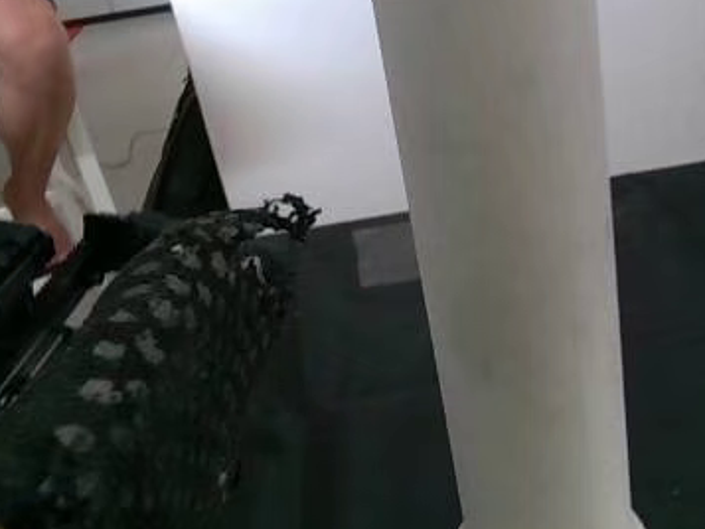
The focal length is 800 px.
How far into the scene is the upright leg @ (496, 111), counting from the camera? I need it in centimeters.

about 12.2 cm

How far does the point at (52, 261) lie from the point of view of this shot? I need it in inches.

about 11.9 in

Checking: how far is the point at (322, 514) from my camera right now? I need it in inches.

about 12.5 in

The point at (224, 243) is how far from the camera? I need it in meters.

about 0.091 m

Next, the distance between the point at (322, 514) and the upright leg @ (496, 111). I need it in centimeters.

about 23.1 cm

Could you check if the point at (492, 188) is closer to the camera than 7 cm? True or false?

false

